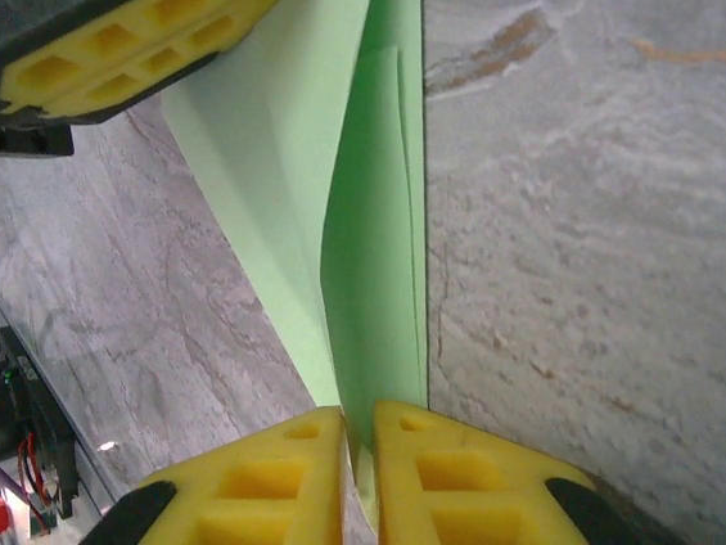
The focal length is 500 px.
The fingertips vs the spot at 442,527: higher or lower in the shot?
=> higher
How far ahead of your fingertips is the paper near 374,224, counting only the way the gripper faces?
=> 1.4 centimeters
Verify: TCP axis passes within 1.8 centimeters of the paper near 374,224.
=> no
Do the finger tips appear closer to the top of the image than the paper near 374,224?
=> no
